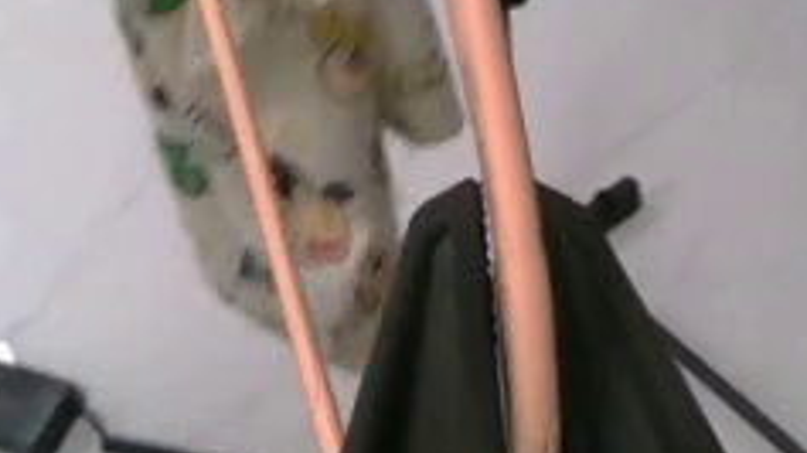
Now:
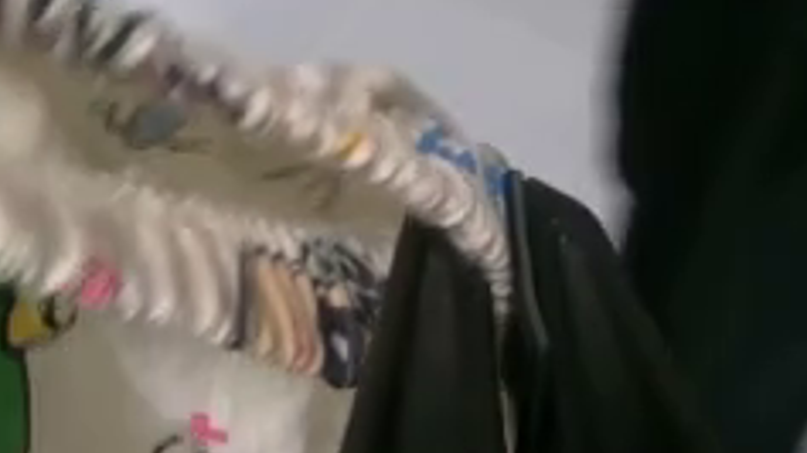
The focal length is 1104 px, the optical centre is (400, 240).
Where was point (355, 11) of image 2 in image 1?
[715, 106]
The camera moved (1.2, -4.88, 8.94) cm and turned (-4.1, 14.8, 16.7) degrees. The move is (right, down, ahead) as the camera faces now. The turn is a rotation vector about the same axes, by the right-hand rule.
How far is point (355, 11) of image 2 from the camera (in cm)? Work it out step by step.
In image 1: (715, 106)
Lens distortion: small
Without the rotation = (715, 106) rotated by (4.1, -14.8, -16.7) degrees = (366, -11)
Disparity in y = -11 - 11 = -22 px
Pixels from centre = -11 - 240 = -251 px
Depth = (focal length * move down - pixels from centre * move ahead) / disparity = (1104 * (-4.88) - (-251) * 8.94) / (-22) = (-5387.52 - (-2243.94)) / (-22) = -3143.58 / (-22) = 142.9 cm
